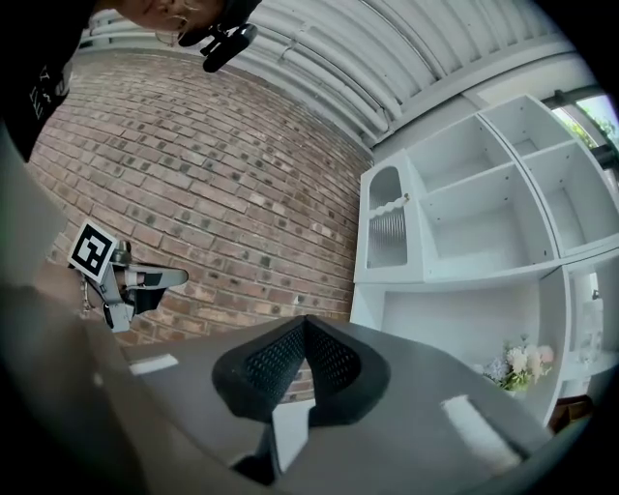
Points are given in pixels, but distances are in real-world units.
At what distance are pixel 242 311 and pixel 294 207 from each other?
0.50m

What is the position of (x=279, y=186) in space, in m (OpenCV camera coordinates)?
(-0.137, -0.273, 0.652)

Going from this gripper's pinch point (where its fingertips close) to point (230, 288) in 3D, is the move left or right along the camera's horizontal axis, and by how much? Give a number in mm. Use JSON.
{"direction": "left", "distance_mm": 269}

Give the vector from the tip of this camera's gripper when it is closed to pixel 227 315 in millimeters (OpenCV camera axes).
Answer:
(-276, 199, 339)

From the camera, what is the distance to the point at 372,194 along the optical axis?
0.70 m

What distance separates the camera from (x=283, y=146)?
71.1cm

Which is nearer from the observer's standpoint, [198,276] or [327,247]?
[198,276]

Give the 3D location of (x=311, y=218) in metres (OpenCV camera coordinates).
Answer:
(0.018, -0.131, 0.720)

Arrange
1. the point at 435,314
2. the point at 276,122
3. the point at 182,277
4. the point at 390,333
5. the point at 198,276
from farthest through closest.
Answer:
the point at 276,122
the point at 390,333
the point at 435,314
the point at 198,276
the point at 182,277

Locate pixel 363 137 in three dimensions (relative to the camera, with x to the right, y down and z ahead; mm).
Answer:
(588, -1140, 1306)

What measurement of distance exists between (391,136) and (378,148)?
18.0cm

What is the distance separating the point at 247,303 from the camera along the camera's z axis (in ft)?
1.61

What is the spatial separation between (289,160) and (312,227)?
38.9 centimetres

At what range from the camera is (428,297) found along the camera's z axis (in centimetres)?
54.8

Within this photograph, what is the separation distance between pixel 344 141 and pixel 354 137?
0.24 meters

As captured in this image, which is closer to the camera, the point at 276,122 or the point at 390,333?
the point at 390,333

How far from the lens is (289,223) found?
0.65m

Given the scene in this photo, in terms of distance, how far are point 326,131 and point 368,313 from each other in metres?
1.25

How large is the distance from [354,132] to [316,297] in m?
1.53

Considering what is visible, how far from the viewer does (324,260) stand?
71.6 centimetres

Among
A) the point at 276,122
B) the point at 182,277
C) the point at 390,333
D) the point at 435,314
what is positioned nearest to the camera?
the point at 182,277

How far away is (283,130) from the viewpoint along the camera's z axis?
73.5cm

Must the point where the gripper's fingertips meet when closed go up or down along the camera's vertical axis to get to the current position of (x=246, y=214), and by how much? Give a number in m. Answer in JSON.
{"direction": "up", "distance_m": 0.173}

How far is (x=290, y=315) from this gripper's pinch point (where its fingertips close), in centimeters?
52.9

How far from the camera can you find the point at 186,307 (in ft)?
1.24

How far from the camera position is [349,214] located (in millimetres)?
885

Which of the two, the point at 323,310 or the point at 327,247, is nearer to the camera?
the point at 323,310
